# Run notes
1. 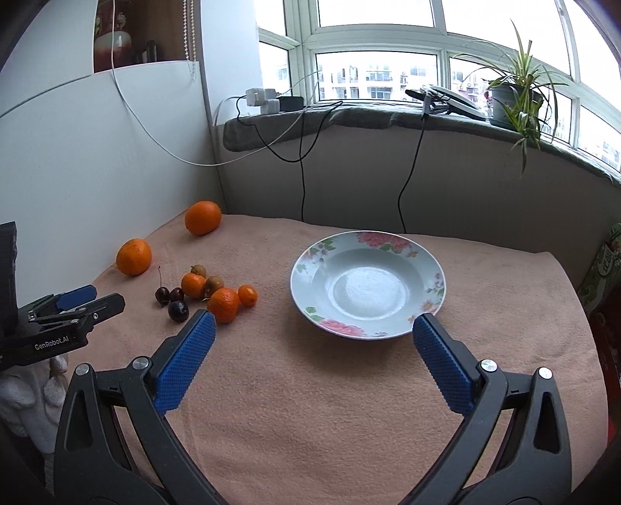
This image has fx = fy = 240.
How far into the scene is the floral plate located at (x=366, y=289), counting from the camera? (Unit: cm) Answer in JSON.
{"value_cm": 28.1}
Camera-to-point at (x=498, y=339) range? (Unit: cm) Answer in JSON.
{"value_cm": 19.0}
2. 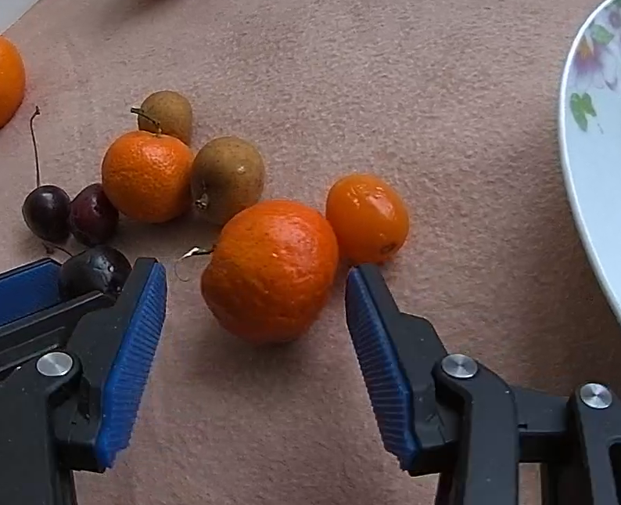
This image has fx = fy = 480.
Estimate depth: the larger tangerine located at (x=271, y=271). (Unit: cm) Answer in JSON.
{"value_cm": 11.9}
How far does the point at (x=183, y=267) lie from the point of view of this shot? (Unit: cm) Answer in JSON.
{"value_cm": 16.5}
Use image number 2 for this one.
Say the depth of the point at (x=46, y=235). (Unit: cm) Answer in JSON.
{"value_cm": 17.9}
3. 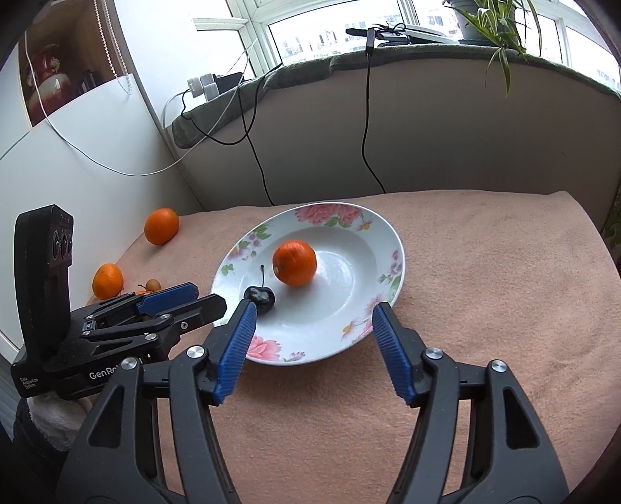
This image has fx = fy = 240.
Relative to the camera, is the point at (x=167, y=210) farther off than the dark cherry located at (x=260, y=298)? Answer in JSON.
{"value": true}
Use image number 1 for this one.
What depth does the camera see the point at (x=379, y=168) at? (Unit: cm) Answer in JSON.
{"value_cm": 46.2}
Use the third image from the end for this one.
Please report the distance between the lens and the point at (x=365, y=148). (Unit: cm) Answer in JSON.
{"value_cm": 45.1}
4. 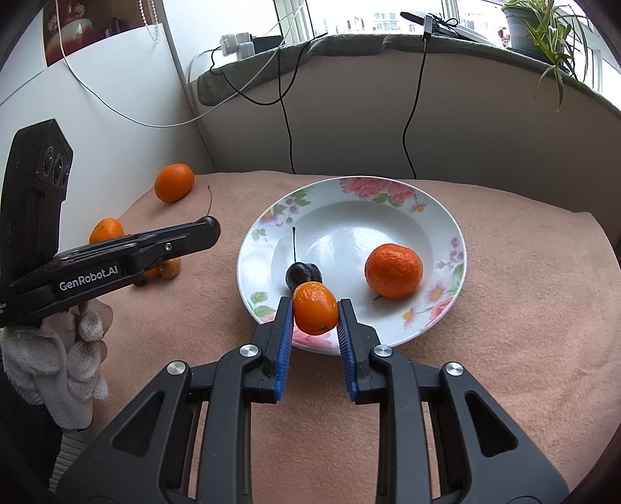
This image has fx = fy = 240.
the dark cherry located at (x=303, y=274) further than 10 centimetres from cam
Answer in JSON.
{"value": true}
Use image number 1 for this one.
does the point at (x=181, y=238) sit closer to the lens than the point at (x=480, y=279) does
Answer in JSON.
{"value": false}
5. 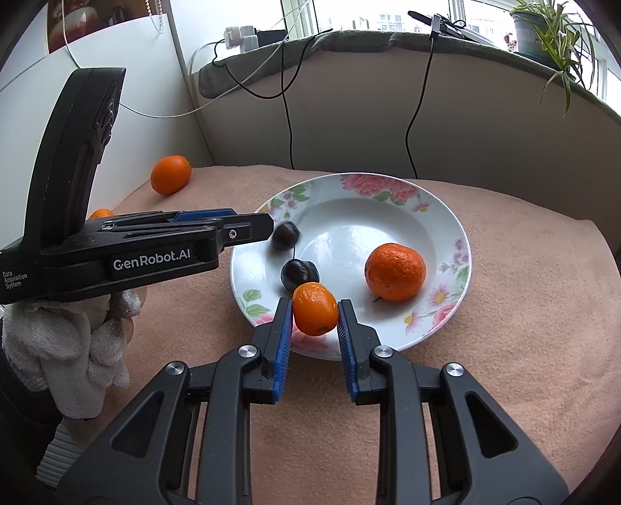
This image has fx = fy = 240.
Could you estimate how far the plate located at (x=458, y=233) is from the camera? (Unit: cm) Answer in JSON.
{"value_cm": 15.5}
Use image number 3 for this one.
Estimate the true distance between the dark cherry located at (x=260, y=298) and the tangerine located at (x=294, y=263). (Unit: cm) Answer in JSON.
{"value_cm": 4.2}
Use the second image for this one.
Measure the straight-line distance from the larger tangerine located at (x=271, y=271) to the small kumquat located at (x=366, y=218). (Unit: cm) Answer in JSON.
{"value_cm": 3.4}
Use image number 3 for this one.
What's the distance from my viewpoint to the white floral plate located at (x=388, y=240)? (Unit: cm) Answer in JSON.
{"value_cm": 19.7}
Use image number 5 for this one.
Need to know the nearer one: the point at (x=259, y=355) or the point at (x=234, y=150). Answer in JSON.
{"value": "point at (x=259, y=355)"}
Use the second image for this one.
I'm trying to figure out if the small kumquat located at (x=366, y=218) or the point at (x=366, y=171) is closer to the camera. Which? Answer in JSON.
{"value": "small kumquat located at (x=366, y=218)"}
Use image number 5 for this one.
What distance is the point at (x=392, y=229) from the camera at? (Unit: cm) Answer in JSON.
{"value_cm": 20.0}
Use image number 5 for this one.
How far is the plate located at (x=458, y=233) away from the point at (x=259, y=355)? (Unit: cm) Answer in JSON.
{"value_cm": 15.7}
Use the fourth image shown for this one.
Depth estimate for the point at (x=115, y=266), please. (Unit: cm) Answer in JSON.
{"value_cm": 8.3}
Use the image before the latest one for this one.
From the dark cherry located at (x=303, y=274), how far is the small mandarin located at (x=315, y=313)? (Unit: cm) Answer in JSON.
{"value_cm": 6.3}
